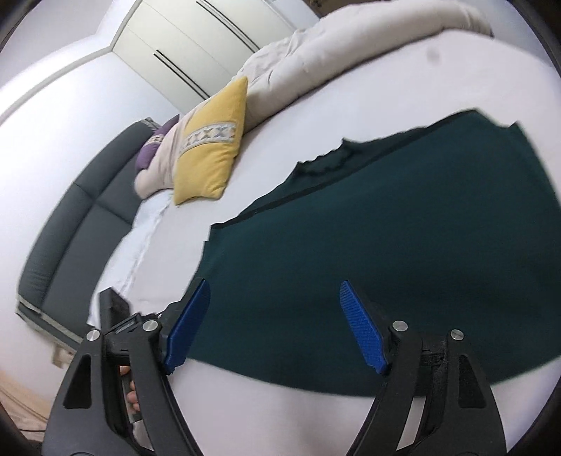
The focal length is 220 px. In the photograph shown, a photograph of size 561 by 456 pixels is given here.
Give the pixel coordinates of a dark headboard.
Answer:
[76,231]

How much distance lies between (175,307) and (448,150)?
0.806 ft

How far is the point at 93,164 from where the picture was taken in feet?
3.837

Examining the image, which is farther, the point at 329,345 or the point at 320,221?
the point at 320,221

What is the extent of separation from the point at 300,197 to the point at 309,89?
459 millimetres

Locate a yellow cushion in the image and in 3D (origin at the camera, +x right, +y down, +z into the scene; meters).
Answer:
(214, 154), at (-0.167, -0.195, 0.565)

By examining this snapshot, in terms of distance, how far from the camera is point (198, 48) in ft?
4.955

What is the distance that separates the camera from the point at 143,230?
100.6 cm

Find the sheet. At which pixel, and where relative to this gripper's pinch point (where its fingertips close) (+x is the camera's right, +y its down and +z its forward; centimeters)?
(315, 115), offset (8.8, -27.4, 29.4)

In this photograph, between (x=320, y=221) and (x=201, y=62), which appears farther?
(x=201, y=62)

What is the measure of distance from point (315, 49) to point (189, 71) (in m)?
1.999

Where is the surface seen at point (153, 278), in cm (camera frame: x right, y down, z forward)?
(-36.4, 16.0, 56.4)

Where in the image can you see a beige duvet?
(333, 49)

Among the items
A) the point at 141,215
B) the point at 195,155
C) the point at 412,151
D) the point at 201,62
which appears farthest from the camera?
the point at 201,62

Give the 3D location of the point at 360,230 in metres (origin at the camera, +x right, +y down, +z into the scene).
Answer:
(0.070, 0.004, 0.168)

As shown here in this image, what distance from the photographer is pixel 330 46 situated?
1.353ft

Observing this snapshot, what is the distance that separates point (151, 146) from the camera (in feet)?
3.575

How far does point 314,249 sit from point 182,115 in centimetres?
264.3

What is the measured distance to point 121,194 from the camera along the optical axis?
129.0 centimetres

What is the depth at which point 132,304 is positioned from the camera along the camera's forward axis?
1.951ft

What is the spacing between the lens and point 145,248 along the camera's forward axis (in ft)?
2.987
